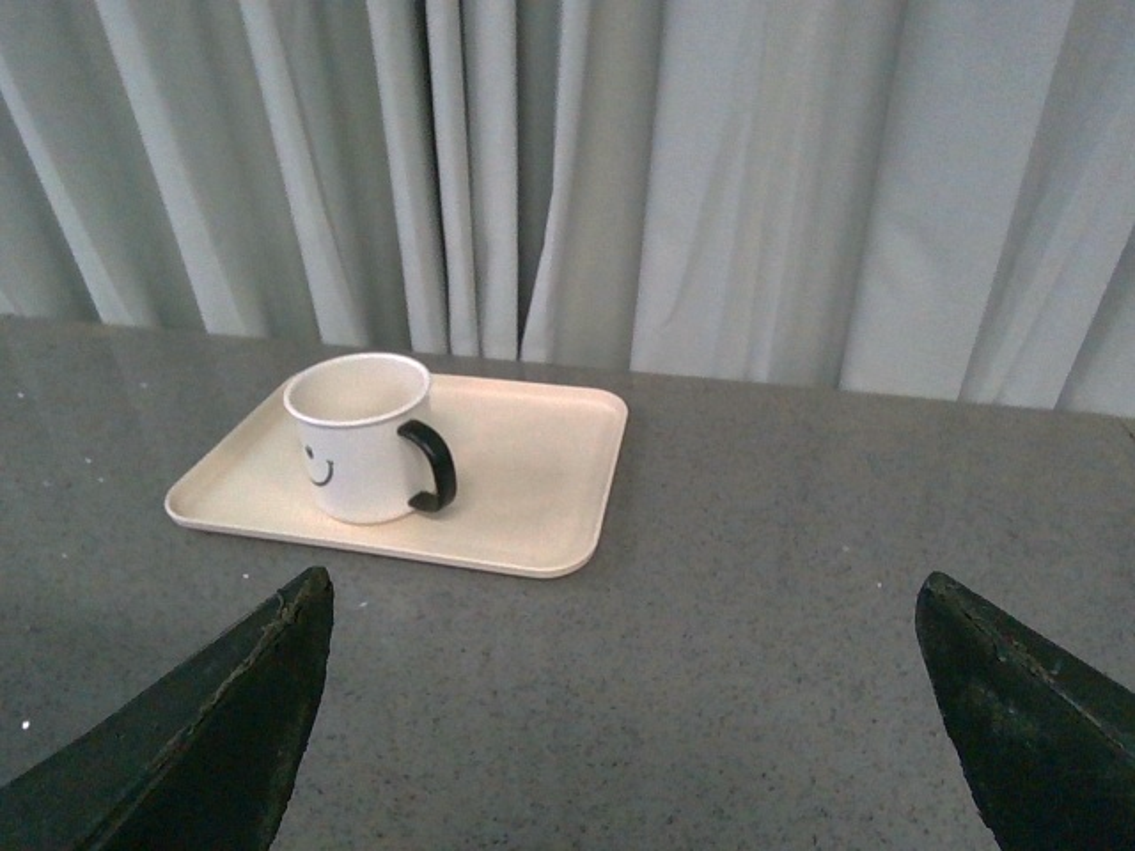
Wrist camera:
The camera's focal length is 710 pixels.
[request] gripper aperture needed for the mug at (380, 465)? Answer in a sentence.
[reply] I'd put it at 3.3 inches.
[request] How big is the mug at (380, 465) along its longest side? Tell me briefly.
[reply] Roughly 4.9 inches at its longest.
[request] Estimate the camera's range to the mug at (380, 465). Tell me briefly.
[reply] Close to 17.6 inches.
